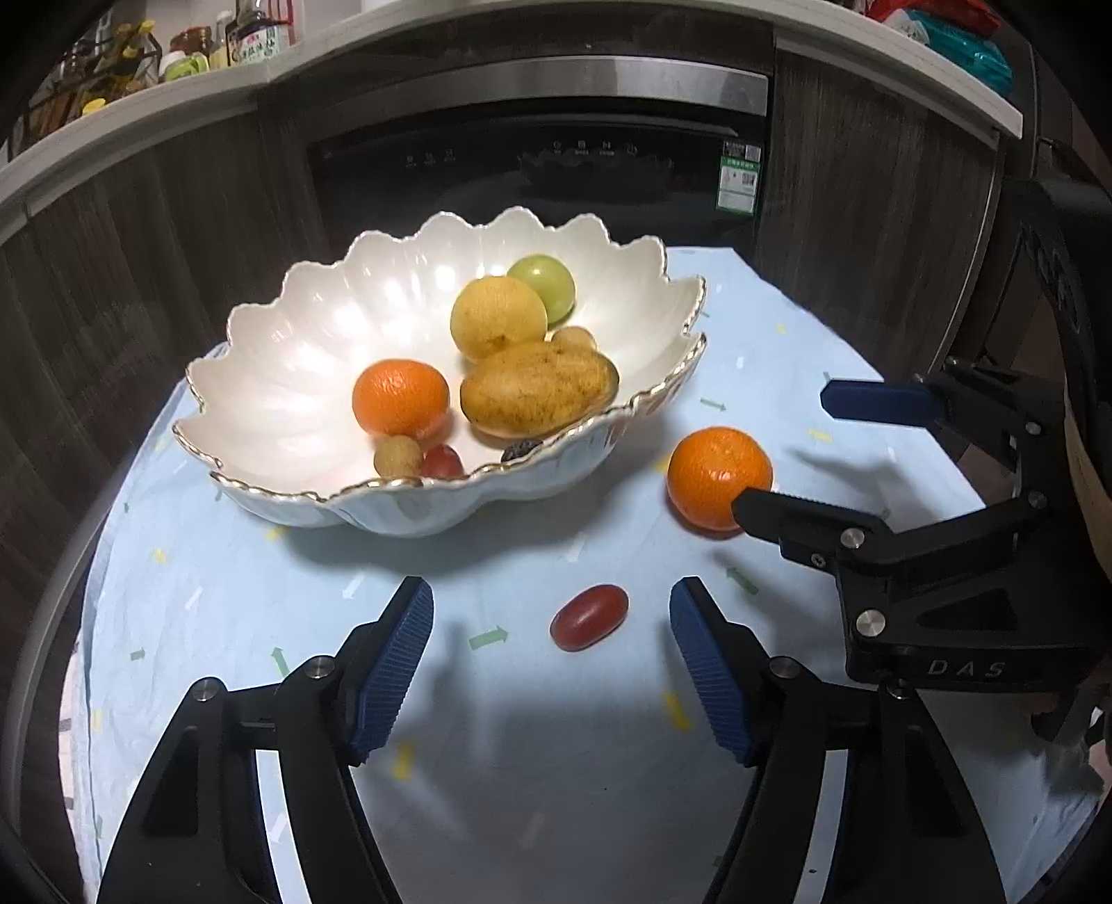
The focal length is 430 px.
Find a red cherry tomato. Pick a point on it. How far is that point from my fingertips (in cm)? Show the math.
Where the fingertips would meet: at (549, 583), depth ~ 13.1 cm
Red cherry tomato: at (589, 616), depth ~ 14.0 cm
Forward = object depth - fingertip depth = 14.0 - 13.1 = 0.9 cm
Right of the fingertips ~ 1.4 cm
Down from the fingertips ~ 1.4 cm
Total distance = sqrt(forward**2 + right**2 + down**2) = sqrt(0.9**2 + 1.4**2 + 1.4**2) = 2.2 cm
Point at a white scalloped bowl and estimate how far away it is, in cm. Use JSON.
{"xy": [279, 390], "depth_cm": 22.1}
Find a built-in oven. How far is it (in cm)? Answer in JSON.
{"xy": [543, 167], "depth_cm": 39.7}
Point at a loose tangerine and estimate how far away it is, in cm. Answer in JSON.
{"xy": [720, 478], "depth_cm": 15.5}
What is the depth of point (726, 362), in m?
0.252
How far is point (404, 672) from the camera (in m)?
0.091
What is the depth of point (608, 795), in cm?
10.7
